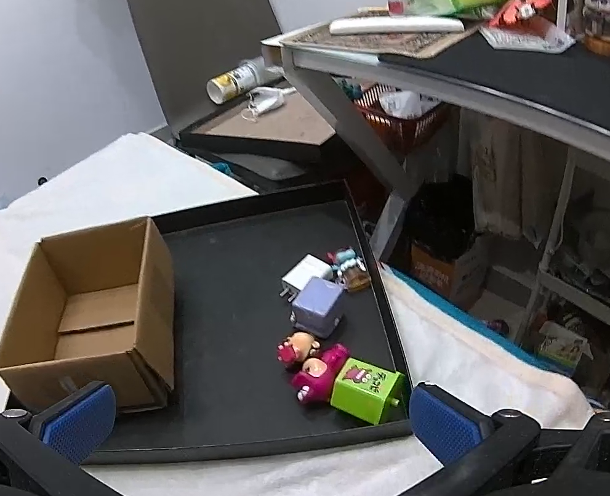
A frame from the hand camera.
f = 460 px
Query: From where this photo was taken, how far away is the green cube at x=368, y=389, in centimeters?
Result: 36.9 centimeters
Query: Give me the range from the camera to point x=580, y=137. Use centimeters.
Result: 32.9 centimeters
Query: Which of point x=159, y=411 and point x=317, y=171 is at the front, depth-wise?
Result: point x=159, y=411
